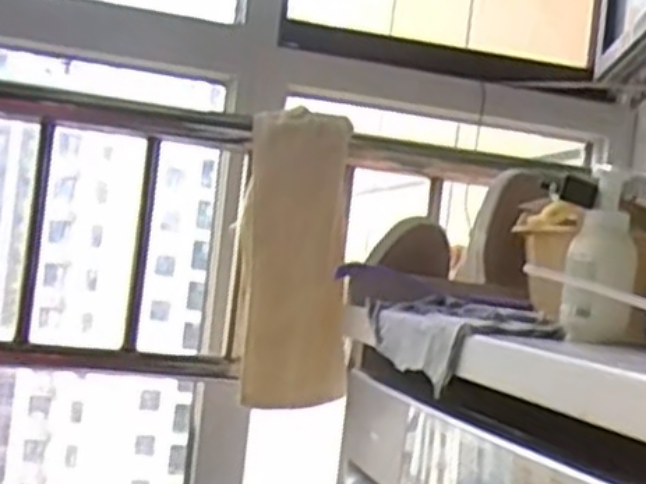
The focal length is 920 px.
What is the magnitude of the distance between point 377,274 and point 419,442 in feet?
0.94

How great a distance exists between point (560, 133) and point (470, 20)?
0.67 metres

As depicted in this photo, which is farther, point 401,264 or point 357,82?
point 357,82

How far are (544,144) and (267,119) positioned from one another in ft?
1.50

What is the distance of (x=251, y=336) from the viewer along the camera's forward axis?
1090 mm

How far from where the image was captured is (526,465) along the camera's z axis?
2.175ft

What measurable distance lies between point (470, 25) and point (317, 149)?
94.4cm

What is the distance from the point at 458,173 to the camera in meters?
1.30

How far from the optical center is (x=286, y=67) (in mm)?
1234

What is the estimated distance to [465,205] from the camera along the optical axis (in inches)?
46.58

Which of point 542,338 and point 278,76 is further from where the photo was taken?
point 278,76

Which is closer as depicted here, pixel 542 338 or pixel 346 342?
pixel 542 338

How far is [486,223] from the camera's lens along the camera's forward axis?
1144 mm

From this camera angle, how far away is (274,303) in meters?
1.09

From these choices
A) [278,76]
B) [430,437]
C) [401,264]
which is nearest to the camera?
[430,437]

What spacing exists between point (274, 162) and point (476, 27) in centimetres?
95.4

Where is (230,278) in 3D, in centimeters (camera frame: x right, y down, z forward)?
(-11.2, 4.4, 110.9)

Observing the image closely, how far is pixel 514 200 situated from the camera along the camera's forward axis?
112.2 cm

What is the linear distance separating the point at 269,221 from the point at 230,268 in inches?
3.18

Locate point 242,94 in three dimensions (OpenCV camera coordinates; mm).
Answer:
(-106, -193, 1203)

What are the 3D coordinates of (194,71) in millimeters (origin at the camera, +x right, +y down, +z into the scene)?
(-160, -212, 1147)

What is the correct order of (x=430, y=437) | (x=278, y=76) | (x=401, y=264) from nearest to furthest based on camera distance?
(x=430, y=437)
(x=401, y=264)
(x=278, y=76)

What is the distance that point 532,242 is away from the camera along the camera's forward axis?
1049mm
